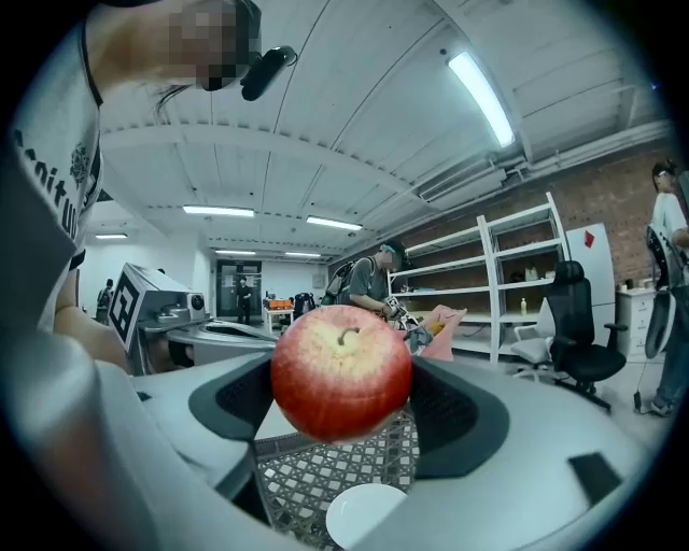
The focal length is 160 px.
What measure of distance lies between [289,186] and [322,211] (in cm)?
92.0

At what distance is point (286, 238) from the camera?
421.3 centimetres

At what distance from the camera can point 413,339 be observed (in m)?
1.157

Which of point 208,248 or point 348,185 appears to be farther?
point 208,248

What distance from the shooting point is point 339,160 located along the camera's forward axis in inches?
66.54

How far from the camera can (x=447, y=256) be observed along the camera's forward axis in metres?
2.698

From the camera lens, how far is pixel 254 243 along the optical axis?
14.019 ft

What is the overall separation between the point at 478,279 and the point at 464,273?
26.1 centimetres

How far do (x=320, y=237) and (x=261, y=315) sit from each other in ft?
10.707

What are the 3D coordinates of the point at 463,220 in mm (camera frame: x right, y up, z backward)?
(2022, 947, -2402)

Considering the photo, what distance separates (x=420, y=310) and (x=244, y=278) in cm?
521.1

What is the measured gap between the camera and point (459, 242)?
2.375m

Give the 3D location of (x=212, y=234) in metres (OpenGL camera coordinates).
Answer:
(-3.386, 1.000, -3.279)

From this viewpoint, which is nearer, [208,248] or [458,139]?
[458,139]

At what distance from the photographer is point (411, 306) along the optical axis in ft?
9.260

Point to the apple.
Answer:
(341, 371)

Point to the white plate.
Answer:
(362, 517)

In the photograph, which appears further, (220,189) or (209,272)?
(209,272)

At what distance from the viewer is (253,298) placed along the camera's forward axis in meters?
4.880
